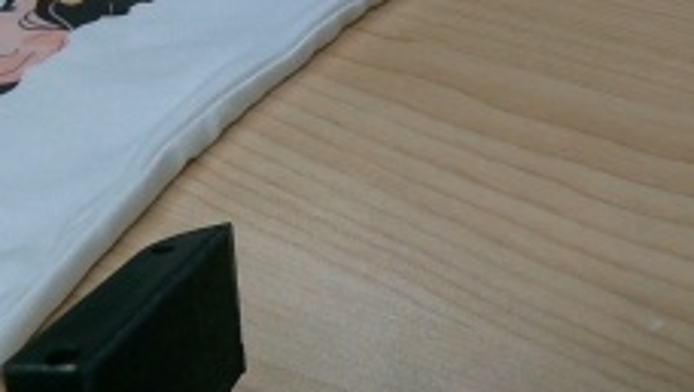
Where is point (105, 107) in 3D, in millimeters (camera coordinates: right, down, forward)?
(-66, -24, 195)

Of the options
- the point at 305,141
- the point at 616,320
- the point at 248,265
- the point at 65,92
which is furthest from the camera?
the point at 65,92

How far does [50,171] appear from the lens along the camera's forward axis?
17.9cm

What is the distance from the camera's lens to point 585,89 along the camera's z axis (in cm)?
18.2

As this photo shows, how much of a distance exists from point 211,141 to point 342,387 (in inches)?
3.25

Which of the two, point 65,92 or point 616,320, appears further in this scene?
point 65,92

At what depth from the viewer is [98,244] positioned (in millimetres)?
159

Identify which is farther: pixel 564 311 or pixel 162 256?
pixel 564 311

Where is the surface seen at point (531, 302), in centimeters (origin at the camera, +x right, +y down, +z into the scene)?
(3.9, 2.3, 13.7)

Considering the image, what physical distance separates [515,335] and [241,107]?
4.00 inches

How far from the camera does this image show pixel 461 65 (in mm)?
196

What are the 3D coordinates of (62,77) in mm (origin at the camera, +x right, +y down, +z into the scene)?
(-82, -35, 208)

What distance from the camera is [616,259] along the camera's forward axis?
0.141 m

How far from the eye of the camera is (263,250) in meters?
0.156

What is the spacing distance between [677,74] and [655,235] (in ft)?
0.207

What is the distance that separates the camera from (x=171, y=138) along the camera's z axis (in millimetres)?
178

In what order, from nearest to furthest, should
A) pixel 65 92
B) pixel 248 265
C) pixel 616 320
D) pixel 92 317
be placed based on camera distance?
pixel 92 317 → pixel 616 320 → pixel 248 265 → pixel 65 92

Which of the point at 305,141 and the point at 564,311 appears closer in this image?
the point at 564,311

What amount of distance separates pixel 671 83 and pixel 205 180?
13.1 cm

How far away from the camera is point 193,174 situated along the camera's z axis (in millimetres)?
177

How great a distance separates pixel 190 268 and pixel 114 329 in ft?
0.050

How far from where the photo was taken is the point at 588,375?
123 mm

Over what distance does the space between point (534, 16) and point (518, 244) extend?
0.095 metres
